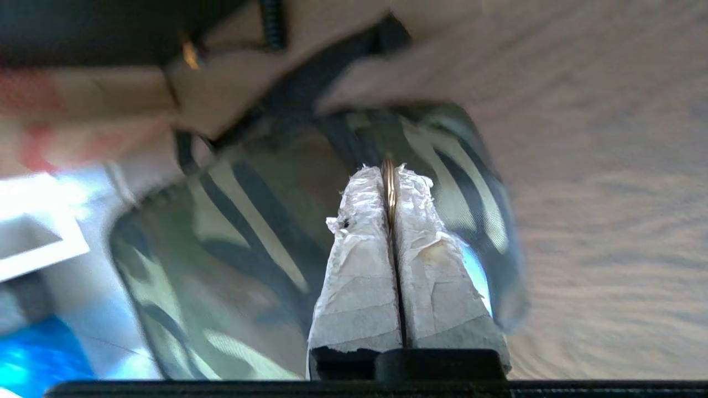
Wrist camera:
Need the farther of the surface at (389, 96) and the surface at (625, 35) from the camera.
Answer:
surface at (389, 96)
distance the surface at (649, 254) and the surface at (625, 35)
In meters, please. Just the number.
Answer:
0.139
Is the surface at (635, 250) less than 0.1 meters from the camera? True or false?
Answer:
false
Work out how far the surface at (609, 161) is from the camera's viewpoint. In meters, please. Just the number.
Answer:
0.232
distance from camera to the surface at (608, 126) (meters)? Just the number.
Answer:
0.227
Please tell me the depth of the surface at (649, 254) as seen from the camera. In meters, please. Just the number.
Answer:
0.233
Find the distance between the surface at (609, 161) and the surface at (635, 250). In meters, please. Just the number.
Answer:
0.063
